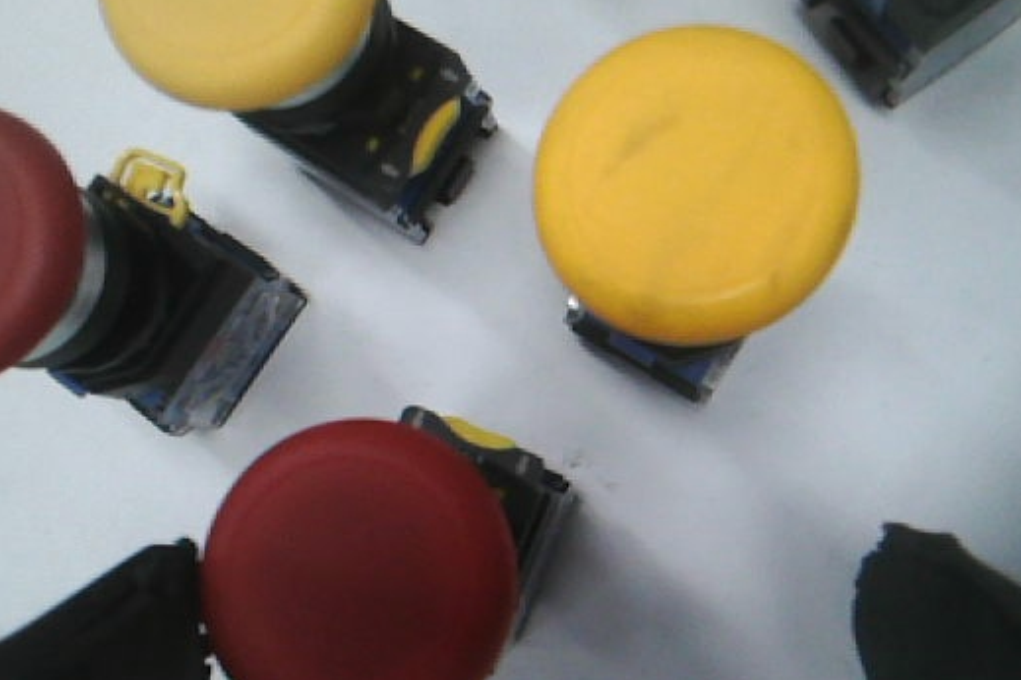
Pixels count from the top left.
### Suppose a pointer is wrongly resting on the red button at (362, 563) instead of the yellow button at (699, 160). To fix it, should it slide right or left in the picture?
right

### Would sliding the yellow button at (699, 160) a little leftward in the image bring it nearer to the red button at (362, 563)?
yes

